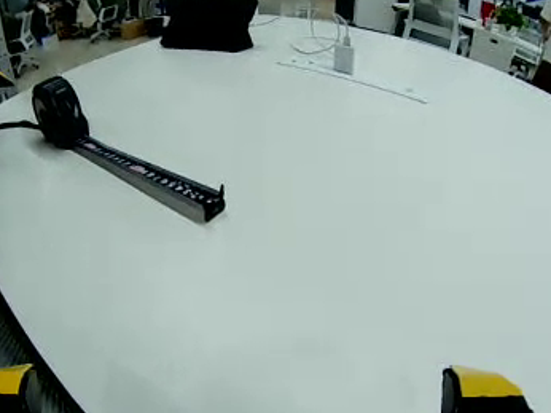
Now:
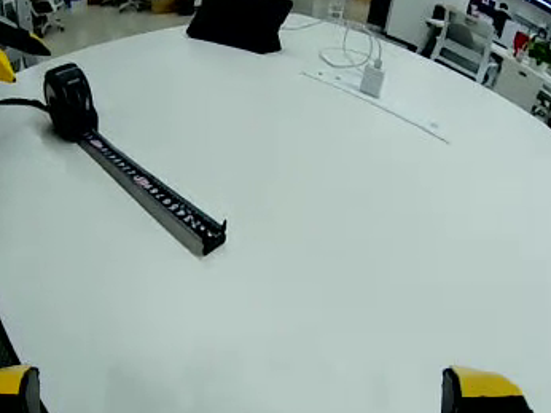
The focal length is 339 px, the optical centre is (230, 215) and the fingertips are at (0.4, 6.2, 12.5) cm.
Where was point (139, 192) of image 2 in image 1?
[136, 178]
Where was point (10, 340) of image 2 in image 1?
[24, 331]
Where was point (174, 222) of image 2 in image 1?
[172, 197]
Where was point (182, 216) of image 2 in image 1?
[180, 190]
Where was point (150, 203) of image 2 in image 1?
[148, 186]
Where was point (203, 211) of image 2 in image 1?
[199, 183]
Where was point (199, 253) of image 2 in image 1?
[201, 220]
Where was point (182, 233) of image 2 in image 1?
[181, 206]
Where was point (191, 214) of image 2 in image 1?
[189, 187]
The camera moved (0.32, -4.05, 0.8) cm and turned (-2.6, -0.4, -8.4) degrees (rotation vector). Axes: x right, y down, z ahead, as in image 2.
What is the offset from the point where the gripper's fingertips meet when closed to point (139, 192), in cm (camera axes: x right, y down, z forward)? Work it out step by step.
Same point in image 1: (136, 178)
Lens distortion: small
With the camera's turn undone = (136, 178) rotated by (2.6, 0.4, 8.4) degrees = (145, 149)
Disparity in y = 149 - 192 = -43 px
Pixels from centre = 149 - 215 = -66 px
Depth = (focal length * move down - pixels from centre * move ahead) / disparity = (339 * (-4.05) - (-66) * 0.8) / (-43) = (-1372.95 - (-52.8)) / (-43) = -1320.15 / (-43) = 30.7 cm
Right of the camera ≈ -8.5 cm
Down from the camera ≈ -2.1 cm
From the fingertips = (right, down, depth) - fingertips = (-8.5, -2.1, 30.7) - (0.4, 6.2, 12.5) = (-8.9, -8.3, 18.2) cm
If I closed now, would that point be between the fingertips? no
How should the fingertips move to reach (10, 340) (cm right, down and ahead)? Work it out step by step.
Same point in image 1: (24, 331)
Lens distortion: too large to triangulate
Estimated depth ≈ 19.7 cm
Right of the camera ≈ -16.1 cm
Down from the camera ≈ 9.2 cm
From the fingertips = (right, down, depth) - fingertips = (-16.1, 9.2, 19.7) - (0.4, 6.2, 12.5) = (-16.5, 3.0, 7.2) cm
If I closed now, would that point be between the fingertips? no
